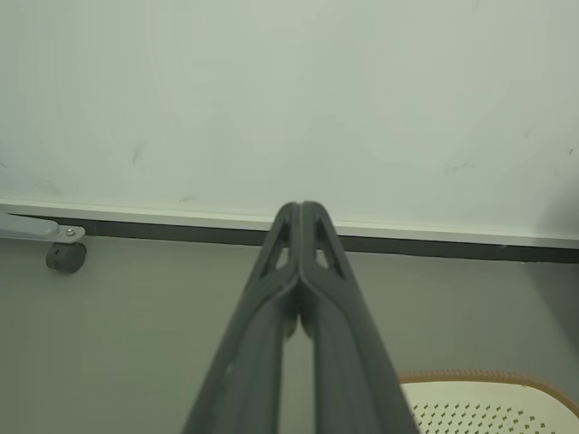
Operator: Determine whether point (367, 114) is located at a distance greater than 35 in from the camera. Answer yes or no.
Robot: no
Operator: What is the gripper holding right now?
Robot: The gripper isn't holding anything.
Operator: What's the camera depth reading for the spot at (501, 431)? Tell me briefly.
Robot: About 19.9 in.
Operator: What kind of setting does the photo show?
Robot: It shows an indoor space with a plain grey floor and a pale wall.
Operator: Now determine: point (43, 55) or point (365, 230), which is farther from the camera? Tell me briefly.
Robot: point (365, 230)
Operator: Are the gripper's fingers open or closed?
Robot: Closed, with the tips together
